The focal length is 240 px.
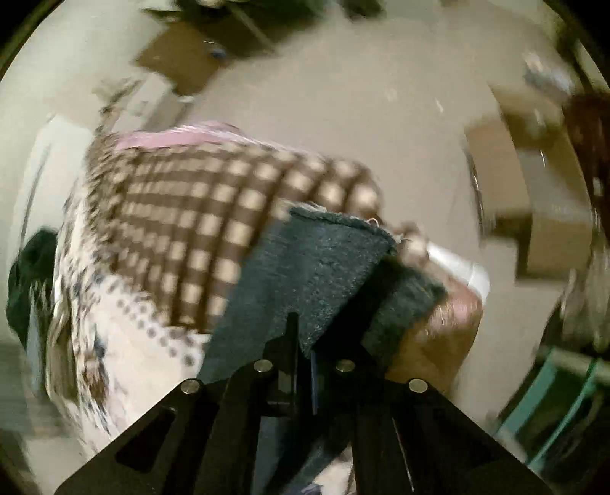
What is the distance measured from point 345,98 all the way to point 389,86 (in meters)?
0.203

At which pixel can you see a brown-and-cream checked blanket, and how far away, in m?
(198, 213), 0.194 m

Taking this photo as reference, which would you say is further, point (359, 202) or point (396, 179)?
point (396, 179)

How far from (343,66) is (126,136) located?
1.009m

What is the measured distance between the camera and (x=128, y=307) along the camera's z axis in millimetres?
216

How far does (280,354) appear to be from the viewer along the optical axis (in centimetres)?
8.3

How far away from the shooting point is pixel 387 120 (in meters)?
0.713

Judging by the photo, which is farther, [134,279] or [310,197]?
[134,279]

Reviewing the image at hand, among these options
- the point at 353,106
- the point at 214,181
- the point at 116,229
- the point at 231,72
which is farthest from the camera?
the point at 231,72

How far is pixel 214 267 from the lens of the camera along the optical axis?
178 millimetres

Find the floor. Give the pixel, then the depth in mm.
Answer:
[343,95], 804 mm

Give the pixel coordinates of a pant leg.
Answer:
[320,267]

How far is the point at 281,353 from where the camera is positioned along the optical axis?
8.3 cm

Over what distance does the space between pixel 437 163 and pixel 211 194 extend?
0.711m

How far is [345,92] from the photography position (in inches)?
31.70

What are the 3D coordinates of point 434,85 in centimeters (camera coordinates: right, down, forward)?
(54.6, -72.4, 66.2)

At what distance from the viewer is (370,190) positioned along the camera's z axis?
160mm

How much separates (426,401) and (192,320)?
0.594 ft

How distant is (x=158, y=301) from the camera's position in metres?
0.198

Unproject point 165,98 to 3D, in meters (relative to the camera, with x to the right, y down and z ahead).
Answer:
(-0.918, -1.063, 1.082)
